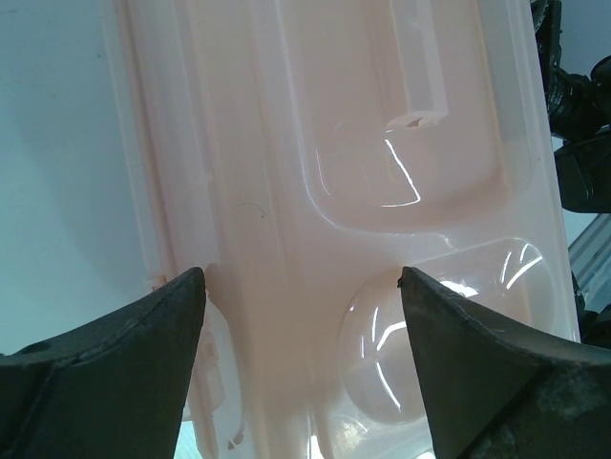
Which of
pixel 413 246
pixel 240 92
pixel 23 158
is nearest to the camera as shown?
pixel 240 92

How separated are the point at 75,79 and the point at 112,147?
0.190 feet

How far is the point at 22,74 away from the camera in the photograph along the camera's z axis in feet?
0.901

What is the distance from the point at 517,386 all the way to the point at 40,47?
1.195ft

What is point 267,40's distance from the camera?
148 mm

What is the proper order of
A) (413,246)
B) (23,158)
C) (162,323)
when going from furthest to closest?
1. (23,158)
2. (413,246)
3. (162,323)

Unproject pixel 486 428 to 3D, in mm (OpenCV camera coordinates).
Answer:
(38, 43, 79)

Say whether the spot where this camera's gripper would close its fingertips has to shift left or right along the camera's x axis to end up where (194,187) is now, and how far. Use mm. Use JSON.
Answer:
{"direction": "left", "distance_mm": 42}

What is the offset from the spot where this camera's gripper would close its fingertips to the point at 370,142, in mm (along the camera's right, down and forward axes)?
(32, -60, 29)

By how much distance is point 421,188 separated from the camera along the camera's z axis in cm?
18.8

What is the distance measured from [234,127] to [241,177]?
0.019 meters

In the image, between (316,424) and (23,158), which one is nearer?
(316,424)

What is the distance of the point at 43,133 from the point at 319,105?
0.234 meters

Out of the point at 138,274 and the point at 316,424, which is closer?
the point at 316,424

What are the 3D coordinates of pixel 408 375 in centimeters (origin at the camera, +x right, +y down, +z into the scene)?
(4.5, 6.5, 16.6)

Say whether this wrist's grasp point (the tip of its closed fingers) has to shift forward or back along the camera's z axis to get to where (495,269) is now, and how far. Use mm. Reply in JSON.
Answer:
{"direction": "forward", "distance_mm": 41}

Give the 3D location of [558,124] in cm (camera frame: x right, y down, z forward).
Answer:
(23.6, -10.0, 34.8)

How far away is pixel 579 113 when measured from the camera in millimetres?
342

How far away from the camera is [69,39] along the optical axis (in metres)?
0.290

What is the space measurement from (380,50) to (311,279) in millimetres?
115

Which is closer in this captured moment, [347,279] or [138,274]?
[347,279]

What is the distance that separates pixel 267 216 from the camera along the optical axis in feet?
0.471

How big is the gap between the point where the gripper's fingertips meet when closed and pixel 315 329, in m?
0.022

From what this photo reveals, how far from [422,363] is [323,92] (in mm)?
120

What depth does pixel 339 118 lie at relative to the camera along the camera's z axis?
171mm

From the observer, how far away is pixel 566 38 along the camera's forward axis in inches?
22.10

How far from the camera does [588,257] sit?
1.924ft
